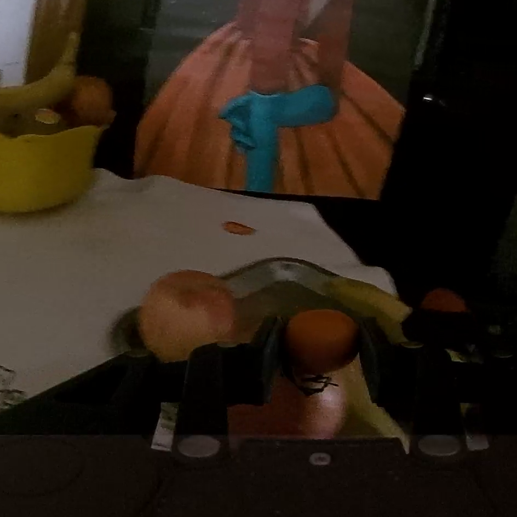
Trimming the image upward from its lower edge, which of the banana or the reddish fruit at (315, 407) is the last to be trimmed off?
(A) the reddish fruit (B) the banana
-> (B)
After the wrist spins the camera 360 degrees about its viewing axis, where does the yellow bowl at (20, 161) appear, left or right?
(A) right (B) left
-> (B)
